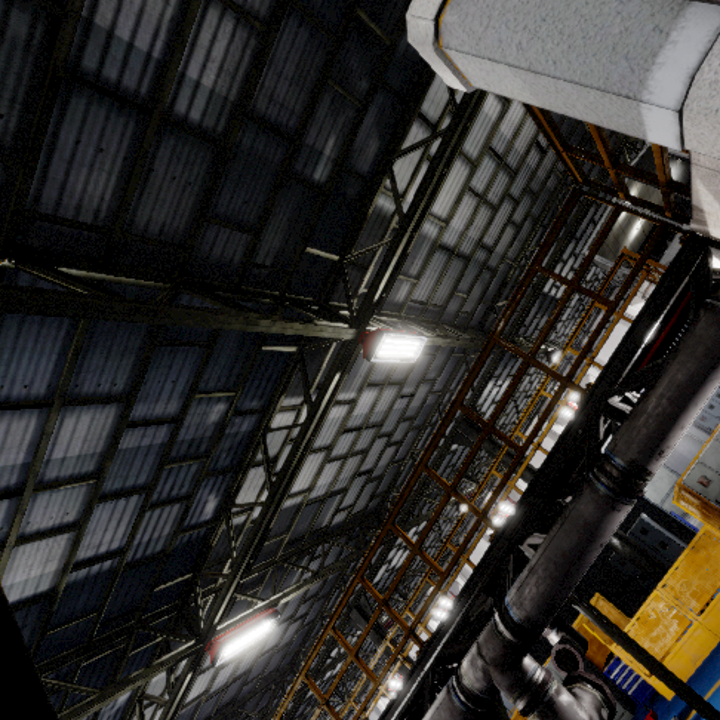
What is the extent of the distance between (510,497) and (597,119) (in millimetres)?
30291

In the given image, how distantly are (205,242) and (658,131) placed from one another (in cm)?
586

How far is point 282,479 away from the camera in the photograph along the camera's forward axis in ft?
30.7

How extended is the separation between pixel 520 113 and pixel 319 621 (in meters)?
19.2

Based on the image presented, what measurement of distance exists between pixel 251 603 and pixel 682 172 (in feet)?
63.4

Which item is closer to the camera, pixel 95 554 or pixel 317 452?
pixel 95 554

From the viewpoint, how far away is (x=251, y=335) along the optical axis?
824 cm

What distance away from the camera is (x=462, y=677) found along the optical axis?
17.9ft

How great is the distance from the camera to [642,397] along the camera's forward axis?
174 inches

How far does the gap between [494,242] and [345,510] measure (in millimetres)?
9279

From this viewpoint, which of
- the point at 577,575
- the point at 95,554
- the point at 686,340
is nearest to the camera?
the point at 686,340

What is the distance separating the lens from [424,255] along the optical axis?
10585mm

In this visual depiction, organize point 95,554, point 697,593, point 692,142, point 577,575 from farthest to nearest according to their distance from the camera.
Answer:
point 697,593 → point 95,554 → point 577,575 → point 692,142

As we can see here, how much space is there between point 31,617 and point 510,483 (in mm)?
8598

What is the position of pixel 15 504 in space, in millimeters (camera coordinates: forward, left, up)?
(6982, 4606, -1926)

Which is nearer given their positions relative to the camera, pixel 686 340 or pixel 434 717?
pixel 686 340

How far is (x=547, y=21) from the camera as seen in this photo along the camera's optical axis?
1901 mm

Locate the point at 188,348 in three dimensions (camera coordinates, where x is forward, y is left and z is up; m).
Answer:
(7.50, 2.56, 0.19)

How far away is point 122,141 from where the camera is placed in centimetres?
528

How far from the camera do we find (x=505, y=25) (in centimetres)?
201

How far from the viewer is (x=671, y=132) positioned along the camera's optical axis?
73.6 inches

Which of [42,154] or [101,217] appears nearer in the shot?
[42,154]

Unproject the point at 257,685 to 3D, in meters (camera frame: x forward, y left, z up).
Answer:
(18.05, 3.56, -11.61)
